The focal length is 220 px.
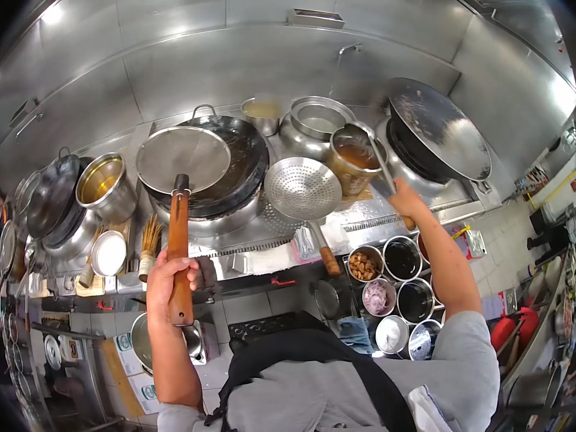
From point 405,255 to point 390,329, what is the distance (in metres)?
0.263

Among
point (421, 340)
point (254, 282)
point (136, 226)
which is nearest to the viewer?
point (421, 340)

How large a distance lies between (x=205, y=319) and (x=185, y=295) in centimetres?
114.3

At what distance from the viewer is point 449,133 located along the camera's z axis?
1006 mm

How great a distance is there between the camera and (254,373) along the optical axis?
285 millimetres

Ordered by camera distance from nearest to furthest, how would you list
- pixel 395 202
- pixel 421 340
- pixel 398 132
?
pixel 395 202 < pixel 421 340 < pixel 398 132

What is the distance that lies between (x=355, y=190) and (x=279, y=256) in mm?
408

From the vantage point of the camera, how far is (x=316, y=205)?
818 mm

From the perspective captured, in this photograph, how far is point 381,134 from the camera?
3.469 feet

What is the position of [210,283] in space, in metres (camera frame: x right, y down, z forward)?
(-0.228, 0.195, 0.599)

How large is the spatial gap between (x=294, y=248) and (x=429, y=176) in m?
0.798

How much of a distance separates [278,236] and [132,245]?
587 mm

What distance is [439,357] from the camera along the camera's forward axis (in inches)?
8.45

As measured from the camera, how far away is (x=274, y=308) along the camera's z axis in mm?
1387

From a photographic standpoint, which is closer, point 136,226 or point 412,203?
point 412,203

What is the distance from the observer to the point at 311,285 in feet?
4.725

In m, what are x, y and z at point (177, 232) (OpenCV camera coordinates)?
(-0.230, 0.033, 0.419)

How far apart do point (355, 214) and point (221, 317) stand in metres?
1.062

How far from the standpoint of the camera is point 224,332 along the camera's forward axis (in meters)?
1.239

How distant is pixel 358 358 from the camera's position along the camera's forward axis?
276 mm

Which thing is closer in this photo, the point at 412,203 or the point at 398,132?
the point at 412,203

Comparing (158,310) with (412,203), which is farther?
(412,203)

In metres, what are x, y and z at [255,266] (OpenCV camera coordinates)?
(-0.102, 0.159, 0.680)
